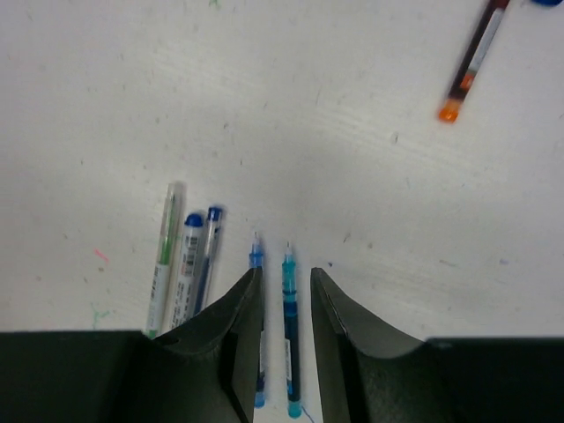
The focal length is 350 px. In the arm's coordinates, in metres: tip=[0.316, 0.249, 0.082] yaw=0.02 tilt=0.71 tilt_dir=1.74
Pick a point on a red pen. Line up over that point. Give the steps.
Red pen: pixel (490, 21)
Spot straight below the gripper: (301, 226)
Gap right in the picture ≈ 0.100 m
Gap up in the picture ≈ 0.113 m
Picture right, in the arm's axes = (cos(yaw), sin(yaw)) = (cos(0.02), sin(0.02)) = (1.000, 0.020)
Picture up, in the arm's axes = (-sin(yaw), cos(yaw)) = (-0.020, 1.000)
Move = gap right · picture right + gap up · picture up = 0.100 · (1.000, 0.020) + 0.113 · (-0.020, 1.000) = (0.098, 0.115) m
Goal = tip + move = (0.316, 0.249) + (0.098, 0.115) = (0.414, 0.364) m
Length of the move = √(0.098² + 0.115²) = 0.151 m
Already lined up (within 0.02 m)? 0.151 ≥ 0.02, so no
